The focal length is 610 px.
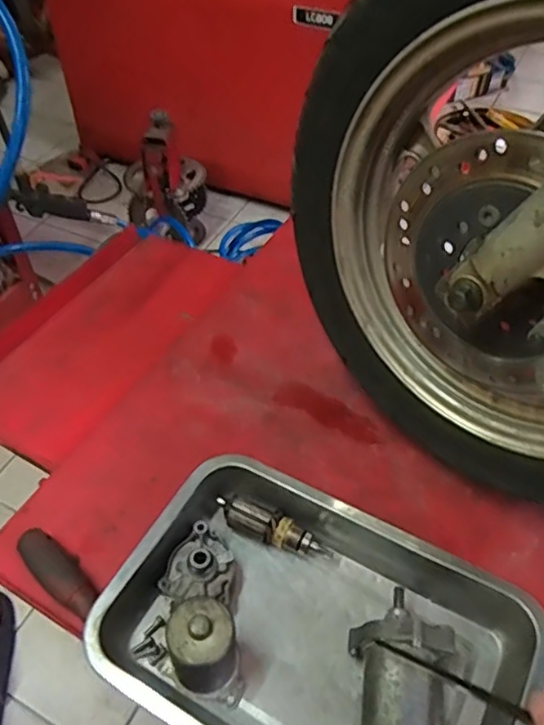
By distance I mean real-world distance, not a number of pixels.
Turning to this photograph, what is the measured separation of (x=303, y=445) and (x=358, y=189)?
9.87 inches

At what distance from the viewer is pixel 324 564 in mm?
531

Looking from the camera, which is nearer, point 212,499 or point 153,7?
point 212,499

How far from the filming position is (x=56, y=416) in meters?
0.648

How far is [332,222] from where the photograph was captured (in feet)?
1.791

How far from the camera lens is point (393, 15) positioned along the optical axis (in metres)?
0.416

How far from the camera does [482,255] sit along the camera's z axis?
379mm

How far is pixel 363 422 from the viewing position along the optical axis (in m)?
0.628

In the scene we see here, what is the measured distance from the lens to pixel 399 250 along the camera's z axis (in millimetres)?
478

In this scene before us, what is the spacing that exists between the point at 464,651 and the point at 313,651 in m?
0.119

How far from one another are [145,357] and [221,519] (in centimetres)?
22.6

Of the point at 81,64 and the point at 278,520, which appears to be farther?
the point at 81,64

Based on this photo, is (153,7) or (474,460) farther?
(153,7)

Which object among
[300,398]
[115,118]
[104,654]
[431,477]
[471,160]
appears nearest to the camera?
[471,160]

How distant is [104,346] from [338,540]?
1.201 feet

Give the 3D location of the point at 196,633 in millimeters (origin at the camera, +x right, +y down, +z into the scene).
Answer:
(-53, 189, 417)

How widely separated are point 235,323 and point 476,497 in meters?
0.334

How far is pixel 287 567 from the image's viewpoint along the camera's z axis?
1.721 ft

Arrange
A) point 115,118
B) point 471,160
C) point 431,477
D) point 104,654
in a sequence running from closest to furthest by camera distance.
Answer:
1. point 471,160
2. point 104,654
3. point 431,477
4. point 115,118

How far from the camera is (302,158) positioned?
20.99 inches

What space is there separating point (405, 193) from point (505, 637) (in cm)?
35.0

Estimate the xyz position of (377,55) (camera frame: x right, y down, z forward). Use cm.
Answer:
(7.5, -21.8, 43.7)

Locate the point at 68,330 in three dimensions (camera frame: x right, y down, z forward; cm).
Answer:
(-25.4, -3.9, 74.7)
